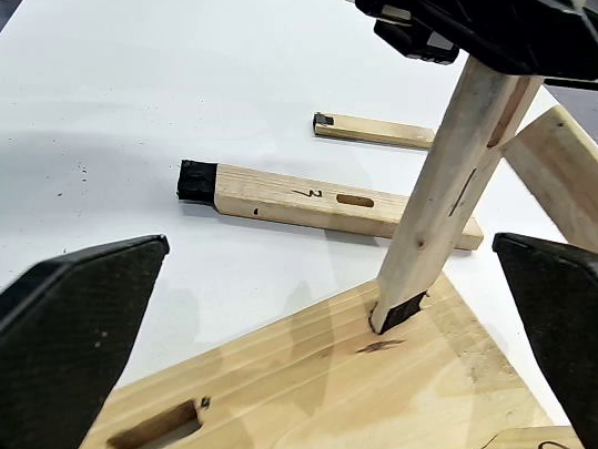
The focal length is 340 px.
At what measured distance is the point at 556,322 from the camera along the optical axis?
7.0cm

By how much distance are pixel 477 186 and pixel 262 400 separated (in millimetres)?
151

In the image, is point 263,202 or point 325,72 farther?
point 325,72

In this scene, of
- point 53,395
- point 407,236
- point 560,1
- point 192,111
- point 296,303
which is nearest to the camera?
point 53,395

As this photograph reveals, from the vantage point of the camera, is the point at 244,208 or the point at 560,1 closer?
the point at 560,1

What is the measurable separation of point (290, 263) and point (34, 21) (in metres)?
0.393

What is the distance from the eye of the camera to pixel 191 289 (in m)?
0.226

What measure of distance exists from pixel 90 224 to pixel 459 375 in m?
0.258

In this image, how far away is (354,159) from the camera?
0.334 metres

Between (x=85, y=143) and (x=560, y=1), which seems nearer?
(x=560, y=1)

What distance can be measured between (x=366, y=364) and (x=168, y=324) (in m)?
0.121

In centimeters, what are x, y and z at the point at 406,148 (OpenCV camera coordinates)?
(11.7, -8.3, 36.0)

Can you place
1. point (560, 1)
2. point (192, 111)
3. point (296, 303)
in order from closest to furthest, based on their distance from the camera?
point (560, 1)
point (296, 303)
point (192, 111)

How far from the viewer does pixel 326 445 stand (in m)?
0.162

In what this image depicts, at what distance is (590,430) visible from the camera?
0.198 feet

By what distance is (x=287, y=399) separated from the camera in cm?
17.1

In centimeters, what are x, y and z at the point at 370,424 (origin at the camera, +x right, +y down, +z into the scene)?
(3.6, 10.2, 17.0)

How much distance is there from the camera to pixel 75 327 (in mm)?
67

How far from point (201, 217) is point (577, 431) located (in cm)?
24.1

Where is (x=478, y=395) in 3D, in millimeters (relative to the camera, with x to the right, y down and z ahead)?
(102, 97, 186)

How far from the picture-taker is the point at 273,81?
39.0cm

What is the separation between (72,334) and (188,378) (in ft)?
0.394

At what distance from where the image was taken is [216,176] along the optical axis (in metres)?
0.260
